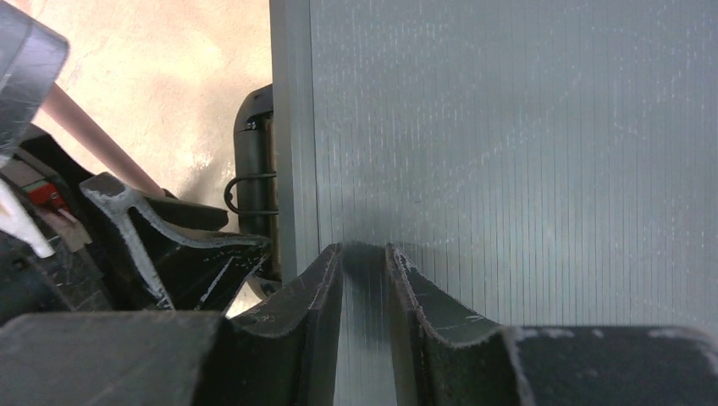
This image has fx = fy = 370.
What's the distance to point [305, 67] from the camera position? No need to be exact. 0.15 metres
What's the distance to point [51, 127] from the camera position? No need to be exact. 0.28 metres
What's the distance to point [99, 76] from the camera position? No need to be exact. 0.27 metres
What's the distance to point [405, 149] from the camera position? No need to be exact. 0.15 metres
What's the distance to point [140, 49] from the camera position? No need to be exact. 0.27 metres
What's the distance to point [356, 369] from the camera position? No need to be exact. 0.15 metres
